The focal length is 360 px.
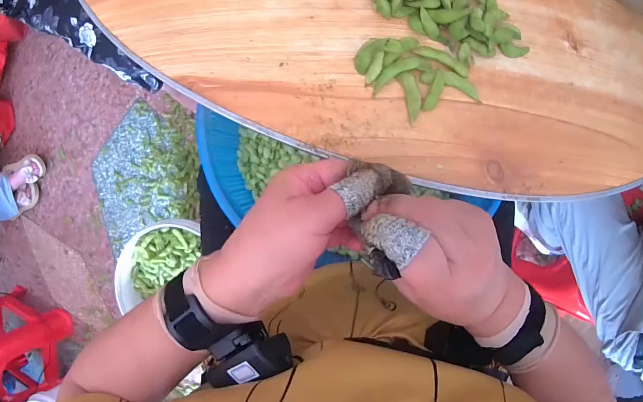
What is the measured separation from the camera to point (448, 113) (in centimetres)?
28.5

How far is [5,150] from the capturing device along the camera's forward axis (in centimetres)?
116.8

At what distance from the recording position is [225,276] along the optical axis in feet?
0.703

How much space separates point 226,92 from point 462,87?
0.676 feet

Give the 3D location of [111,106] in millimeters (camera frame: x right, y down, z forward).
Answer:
(-752, -354, 1108)

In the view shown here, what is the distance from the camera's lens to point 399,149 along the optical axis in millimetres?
290

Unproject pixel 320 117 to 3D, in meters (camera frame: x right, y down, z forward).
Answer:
(0.000, -0.069, 0.291)

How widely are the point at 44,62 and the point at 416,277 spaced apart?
166.9 centimetres

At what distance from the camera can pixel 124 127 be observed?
109.9 cm

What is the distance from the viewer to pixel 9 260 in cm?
116.0

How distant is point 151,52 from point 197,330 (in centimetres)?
26.3

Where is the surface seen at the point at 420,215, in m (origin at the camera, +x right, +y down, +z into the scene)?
(0.058, 0.008, 0.204)

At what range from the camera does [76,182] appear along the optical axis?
1.121 meters

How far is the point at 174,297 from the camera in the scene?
0.225m

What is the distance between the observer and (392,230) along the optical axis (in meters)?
0.192

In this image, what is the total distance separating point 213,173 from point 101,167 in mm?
921

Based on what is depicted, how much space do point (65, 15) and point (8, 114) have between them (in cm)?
105.3
